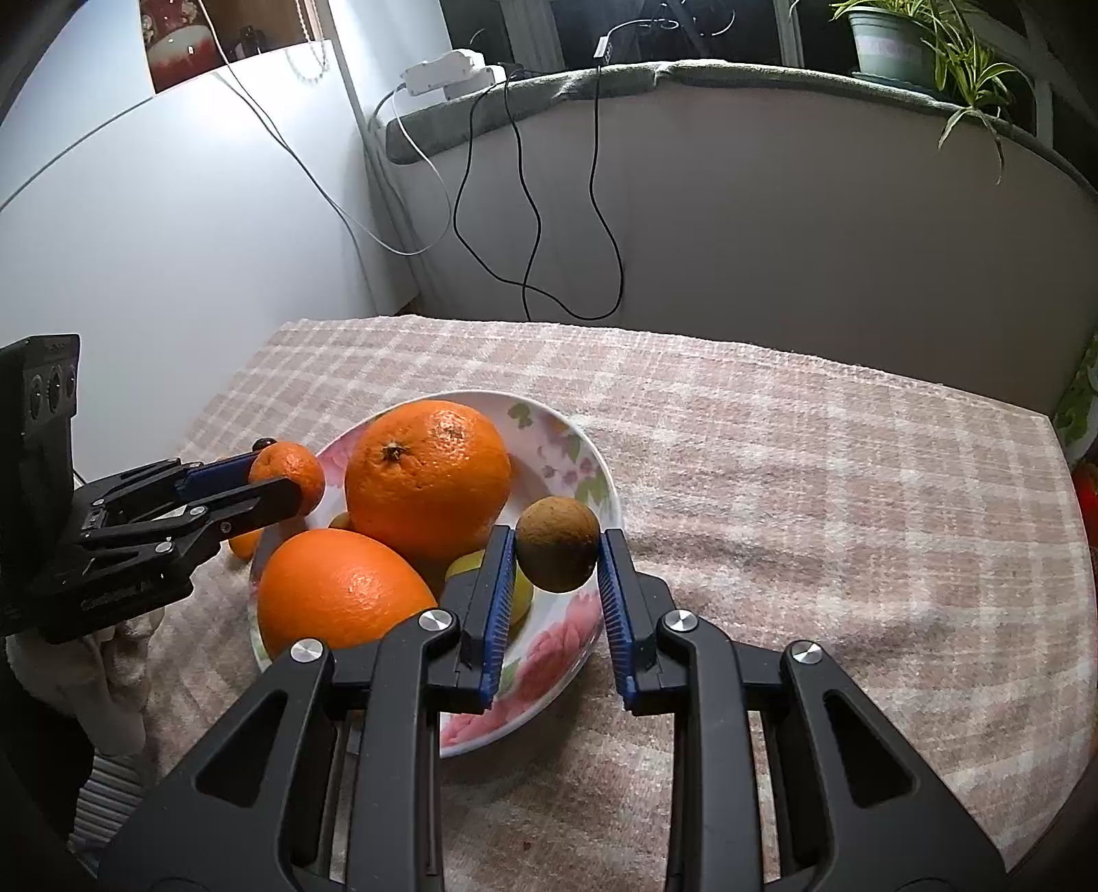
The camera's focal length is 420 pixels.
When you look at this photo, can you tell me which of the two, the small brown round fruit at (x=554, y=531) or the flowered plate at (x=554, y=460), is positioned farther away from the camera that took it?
flowered plate
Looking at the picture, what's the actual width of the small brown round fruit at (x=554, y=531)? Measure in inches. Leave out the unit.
0.9
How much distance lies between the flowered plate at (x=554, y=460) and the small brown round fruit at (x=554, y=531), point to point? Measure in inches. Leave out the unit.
3.1
